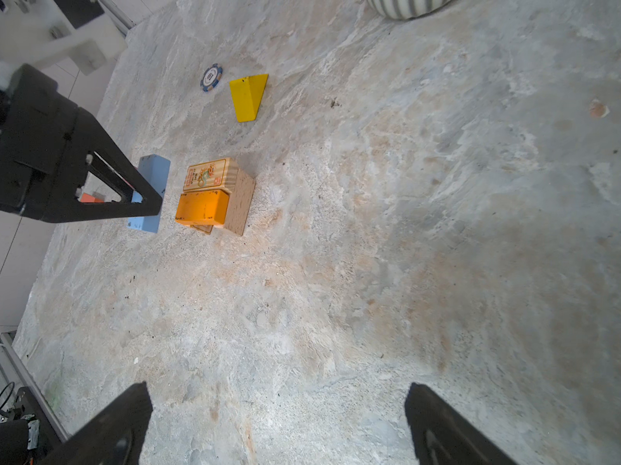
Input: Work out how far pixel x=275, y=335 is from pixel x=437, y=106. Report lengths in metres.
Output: It comes to 0.216 metres.
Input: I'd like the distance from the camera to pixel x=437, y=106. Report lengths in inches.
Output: 8.8 inches from the camera.
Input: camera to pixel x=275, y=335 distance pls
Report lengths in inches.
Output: I'd estimate 8.7 inches.
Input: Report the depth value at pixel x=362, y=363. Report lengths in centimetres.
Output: About 18.9 centimetres.
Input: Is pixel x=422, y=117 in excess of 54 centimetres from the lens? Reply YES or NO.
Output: NO
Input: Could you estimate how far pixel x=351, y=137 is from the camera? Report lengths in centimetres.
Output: I'd say 24.8 centimetres.
